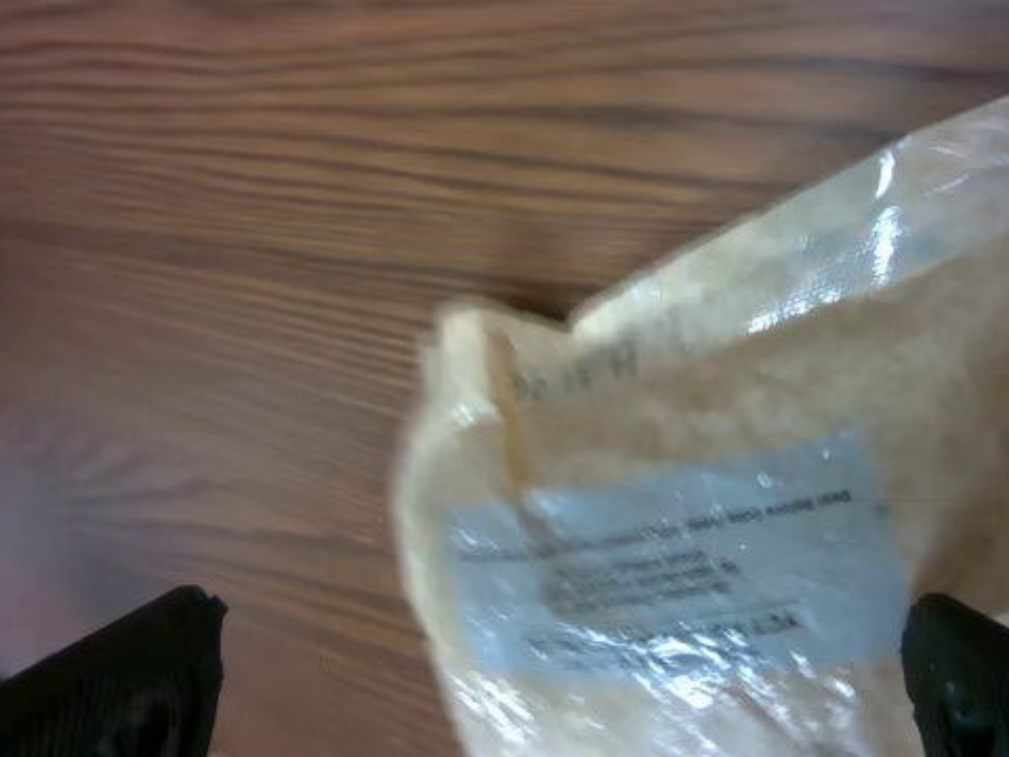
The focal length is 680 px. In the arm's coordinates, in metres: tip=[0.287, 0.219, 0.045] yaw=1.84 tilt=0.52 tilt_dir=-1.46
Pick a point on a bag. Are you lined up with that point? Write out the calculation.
Bag: pixel (820, 432)
Where the gripper would land: (687, 495)
Offset right in the picture ≈ 0.022 m
Offset up in the picture ≈ 0.016 m
Picture right, in the arm's axes = (cos(yaw), sin(yaw)) = (cos(1.84), sin(1.84)) = (-0.266, 0.964)
Picture up, in the arm's axes = (-sin(yaw), cos(yaw)) = (-0.964, -0.266)
Move = offset right * picture right + offset up * picture up = 0.022 * (-0.266, 0.964) + 0.016 * (-0.964, -0.266) = (-0.021, 0.017) m
Target = tip + move = (0.287, 0.219) + (-0.021, 0.017) = (0.266, 0.236) m
Length of the move = sqrt((-0.021)^2 + 0.017^2) = 0.027 m
Lined up (within 0.02 m)? 0.027 >= 0.02, so no
